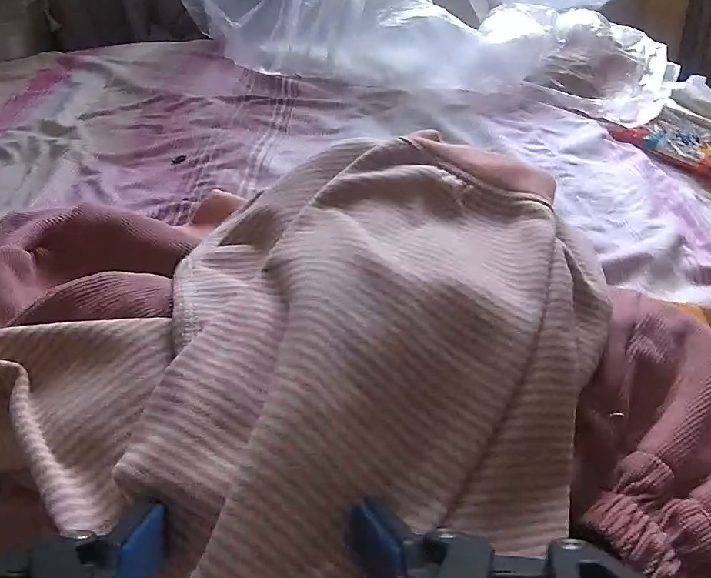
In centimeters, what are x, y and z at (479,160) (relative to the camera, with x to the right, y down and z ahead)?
(5.9, -6.0, 26.1)

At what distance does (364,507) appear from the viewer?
12.9 cm

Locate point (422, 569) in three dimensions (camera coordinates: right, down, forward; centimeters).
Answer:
(1.3, 4.7, 9.1)

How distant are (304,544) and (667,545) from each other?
125 mm

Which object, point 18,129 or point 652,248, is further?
point 18,129

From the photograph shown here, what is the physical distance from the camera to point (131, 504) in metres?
0.143

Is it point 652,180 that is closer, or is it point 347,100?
point 652,180

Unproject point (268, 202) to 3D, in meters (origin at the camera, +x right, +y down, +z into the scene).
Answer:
(-0.038, -0.039, 0.251)

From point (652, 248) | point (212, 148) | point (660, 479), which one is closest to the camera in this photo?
point (660, 479)

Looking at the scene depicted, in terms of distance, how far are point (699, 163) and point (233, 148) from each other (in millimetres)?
556

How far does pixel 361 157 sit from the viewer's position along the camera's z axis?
0.836ft

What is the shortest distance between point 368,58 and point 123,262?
49.8 centimetres

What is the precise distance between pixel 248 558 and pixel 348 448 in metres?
0.043

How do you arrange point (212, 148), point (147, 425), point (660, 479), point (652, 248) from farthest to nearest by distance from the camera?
point (212, 148) → point (652, 248) → point (660, 479) → point (147, 425)

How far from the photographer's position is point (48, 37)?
1.034 metres

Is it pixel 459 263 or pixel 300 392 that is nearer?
pixel 300 392

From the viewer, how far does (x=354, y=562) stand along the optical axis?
0.145 m

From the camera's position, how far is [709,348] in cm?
21.9

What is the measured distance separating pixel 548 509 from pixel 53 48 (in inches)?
49.79

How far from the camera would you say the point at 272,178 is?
18.53 inches

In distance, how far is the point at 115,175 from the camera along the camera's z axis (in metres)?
0.481

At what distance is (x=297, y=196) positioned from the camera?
0.246m

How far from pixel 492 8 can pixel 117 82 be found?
0.601m
